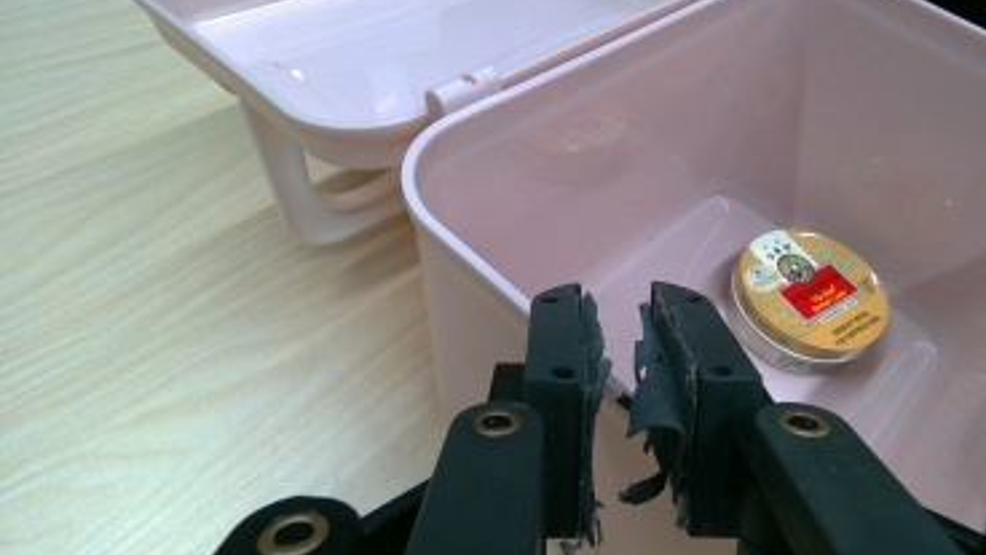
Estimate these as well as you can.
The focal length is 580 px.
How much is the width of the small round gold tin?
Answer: around 68 mm
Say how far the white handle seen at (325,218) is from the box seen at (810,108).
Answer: around 226 mm
